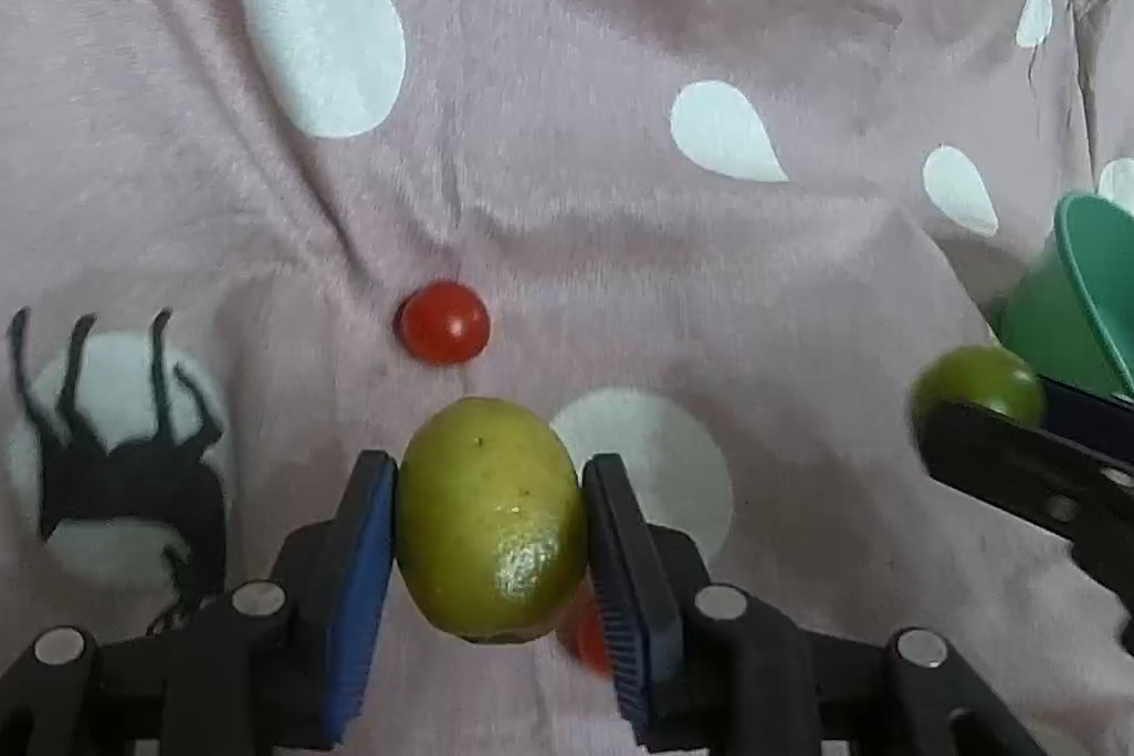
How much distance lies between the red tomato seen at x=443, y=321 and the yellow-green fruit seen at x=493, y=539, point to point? 12.6 centimeters
